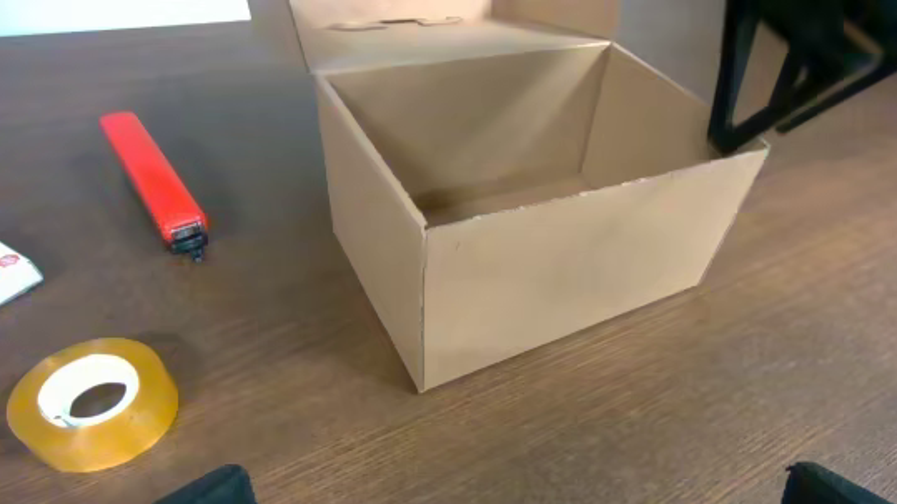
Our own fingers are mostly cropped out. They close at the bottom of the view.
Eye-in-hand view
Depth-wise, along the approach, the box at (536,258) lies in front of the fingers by 0.147 m.
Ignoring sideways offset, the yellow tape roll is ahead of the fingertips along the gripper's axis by 0.091 m.
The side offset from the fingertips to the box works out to 0.005 m right.
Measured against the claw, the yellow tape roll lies left.
